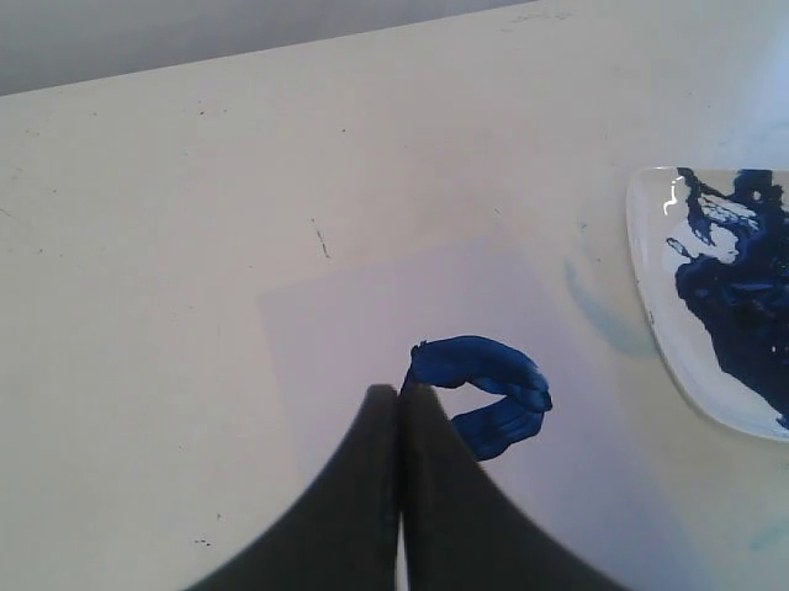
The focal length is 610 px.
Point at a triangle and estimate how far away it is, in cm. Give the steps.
Position in the image: (494, 363)
Endpoints: (435, 341), (530, 436)
Apparent span = √((530 - 435)² + (436 - 341)²) = 134 px
True span ≈ 9.2 cm
Depth = focal length · true span / apparent span = 610 · 9.2 / 134 = 41.9 cm
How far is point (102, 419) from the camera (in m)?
0.407
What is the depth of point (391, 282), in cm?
47.8
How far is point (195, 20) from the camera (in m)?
0.654
